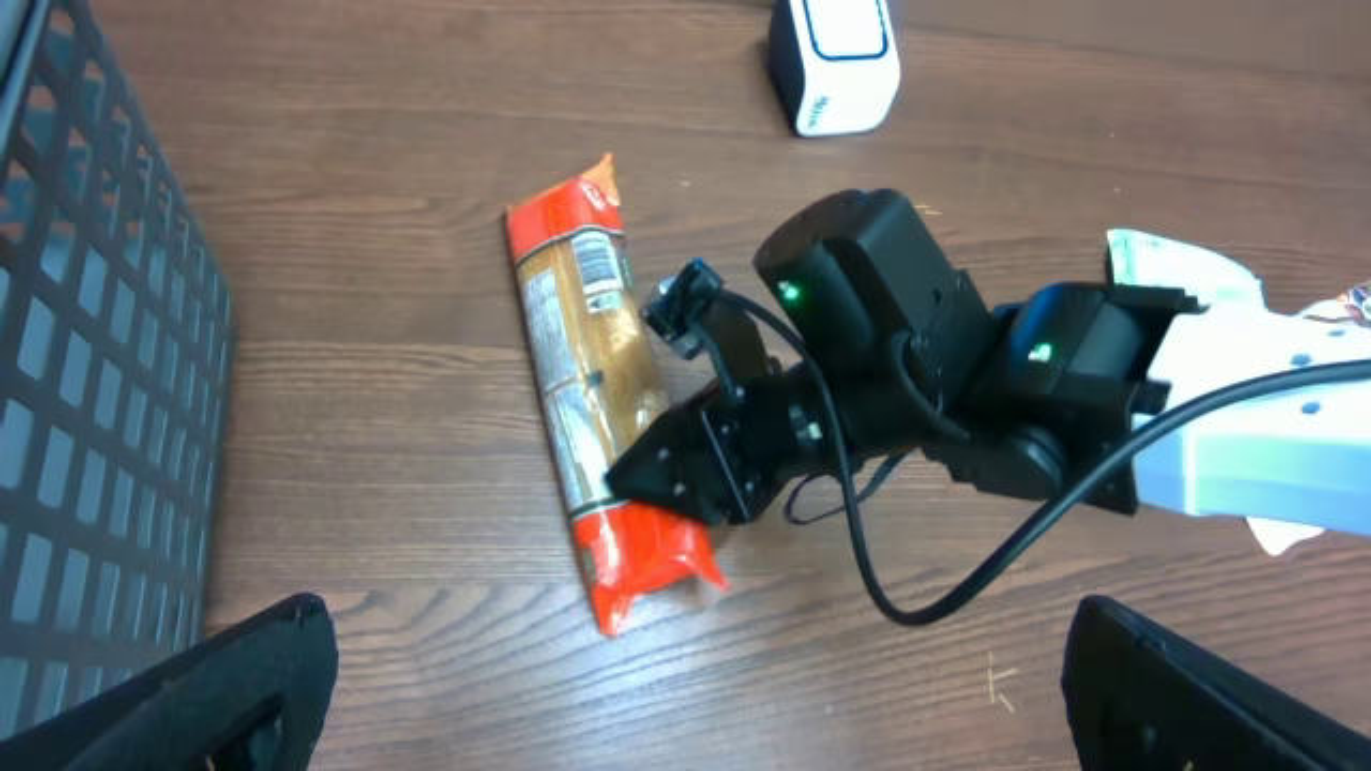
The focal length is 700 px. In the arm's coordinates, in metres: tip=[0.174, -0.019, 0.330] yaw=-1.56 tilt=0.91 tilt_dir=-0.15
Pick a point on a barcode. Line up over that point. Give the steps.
Barcode: at (592, 247)
Where the gripper would land: (567, 691)
Offset right in the picture ≈ -0.007 m (measured in the arm's xy plane; from this camera angle, the point appears right of the landing spot)
Offset up in the picture ≈ 0.266 m
Picture right, in the arm's axes = (cos(yaw), sin(yaw)) = (cos(-1.56), sin(-1.56)) = (0.011, -1.000)
Picture up, in the arm's axes = (-sin(yaw), cos(yaw)) = (1.000, 0.011)
Move = offset right × picture right + offset up × picture up = -0.007 × (0.011, -1.000) + 0.266 × (1.000, 0.011) = (0.266, 0.010) m
New position = tip + move = (0.174, -0.019) + (0.266, 0.010) = (0.440, -0.009) m
Distance to move = √(0.266² + 0.010²) = 0.266 m
Lined up already (within 0.02 m)? 0.266 ≥ 0.02, so no
